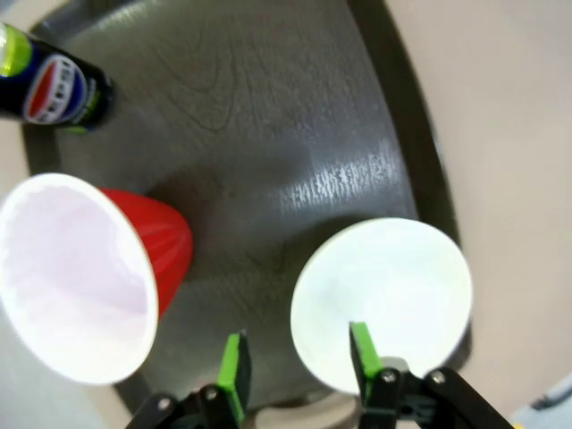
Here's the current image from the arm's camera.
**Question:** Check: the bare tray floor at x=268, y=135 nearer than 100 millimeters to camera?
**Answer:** No.

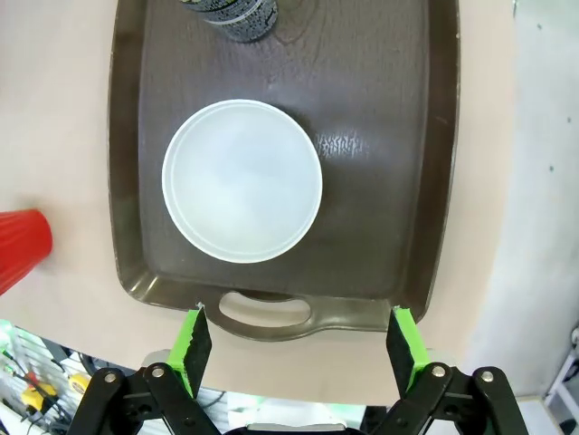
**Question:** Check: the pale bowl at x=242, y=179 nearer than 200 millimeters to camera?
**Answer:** No.

